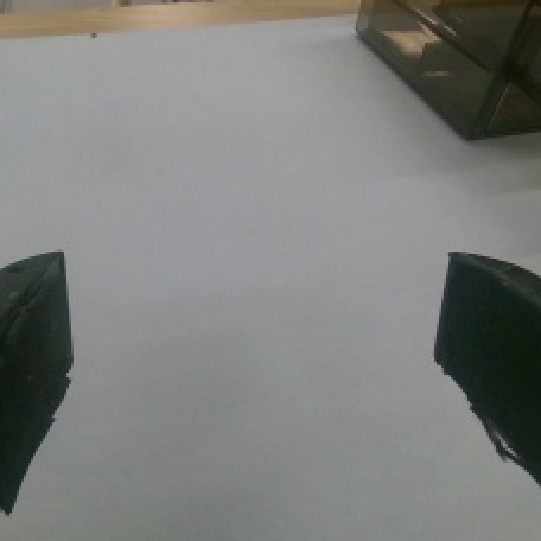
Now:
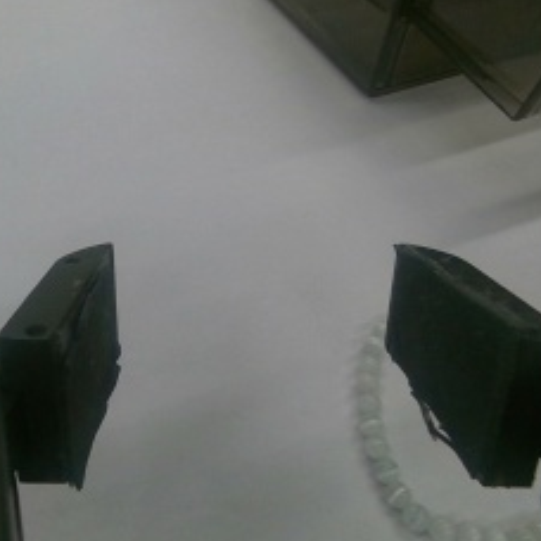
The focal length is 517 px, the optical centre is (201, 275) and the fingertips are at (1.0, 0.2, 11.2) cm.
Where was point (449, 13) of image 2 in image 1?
out of view
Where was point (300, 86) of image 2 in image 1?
[408, 128]
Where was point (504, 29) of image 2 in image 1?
out of view
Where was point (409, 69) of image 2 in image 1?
[504, 121]
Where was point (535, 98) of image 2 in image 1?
out of view
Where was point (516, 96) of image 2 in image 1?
out of view
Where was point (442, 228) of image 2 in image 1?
[516, 246]
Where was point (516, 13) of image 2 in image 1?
out of view
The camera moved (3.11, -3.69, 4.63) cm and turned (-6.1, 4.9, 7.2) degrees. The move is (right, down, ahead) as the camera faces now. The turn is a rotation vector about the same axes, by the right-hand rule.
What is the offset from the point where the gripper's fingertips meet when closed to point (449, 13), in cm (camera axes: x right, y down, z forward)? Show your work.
In image 1: out of view, so can't triangulate
Depth ≈ 17.0 cm
Right of the camera = (x - centre x) · depth / focal length = (449 - 201) · 17.0 / 517 = 8.2 cm
Down from the camera = (y - centre y) · depth / focal length = (13 - 275) · 17.0 / 517 = -8.6 cm
From the fingertips = (right, down, depth) - fingertips = (8.2, -8.6, 17.0) - (1.0, 0.2, 11.2) = (7.2, -8.8, 5.8) cm
Between the fingers? no
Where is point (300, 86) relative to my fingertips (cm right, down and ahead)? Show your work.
In image 1: (408, 128)
Lens distortion: small
With the camera's turn undone = (408, 128) rotated by (6.1, -4.9, -7.2) degrees = (342, 49)
Parallax in x = 342 - 300 = 42 px
Pixels from centre = 342 - 201 = 141 px
Depth = (focal length · move right - pixels from centre · move ahead) / parallax = (517 · 3.11 - 141 · 4.63) / 42 = (1607.87 - 652.83) / 42 = 955.04 / 42 = 22.7 cm
Right of the camera = (x - centre x) · depth / focal length = (300 - 201) · 22.7 / 517 = 4.3 cm
Down from the camera = (y - centre y) · depth / focal length = (86 - 275) · 22.7 / 517 = -8.3 cm
From the fingertips = (right, down, depth) - fingertips = (4.3, -8.3, 22.7) - (1.0, 0.2, 11.2) = (3.3, -8.5, 11.5) cm
Between the fingers? no
